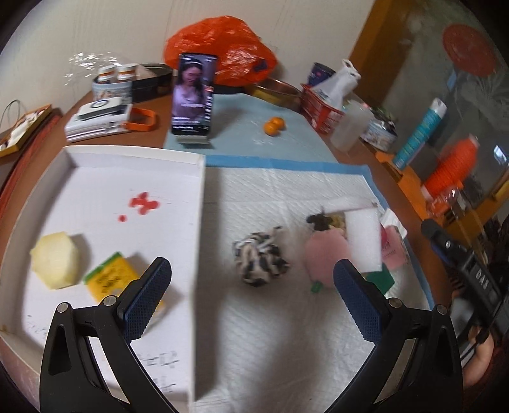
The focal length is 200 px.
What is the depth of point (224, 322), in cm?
17.3
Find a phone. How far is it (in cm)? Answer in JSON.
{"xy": [193, 97], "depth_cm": 30.0}
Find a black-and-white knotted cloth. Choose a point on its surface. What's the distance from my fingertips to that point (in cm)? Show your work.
Where the fingertips would meet: pixel (251, 258), depth ~ 13.1 cm
Black-and-white knotted cloth: pixel (259, 264), depth ~ 19.1 cm
Ahead = object depth - fingertip depth = 19.1 - 13.1 = 6.0 cm
Right of the fingertips ~ 0.8 cm
Down from the fingertips ~ 2.2 cm
Straight-line distance = sqrt(ahead**2 + right**2 + down**2) = sqrt(6.0**2 + 0.8**2 + 2.2**2) = 6.4 cm
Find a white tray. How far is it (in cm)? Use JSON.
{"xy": [199, 178], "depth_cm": 23.5}
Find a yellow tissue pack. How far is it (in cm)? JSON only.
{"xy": [111, 280], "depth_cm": 13.6}
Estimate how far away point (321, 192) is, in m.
0.35
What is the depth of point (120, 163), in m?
0.24
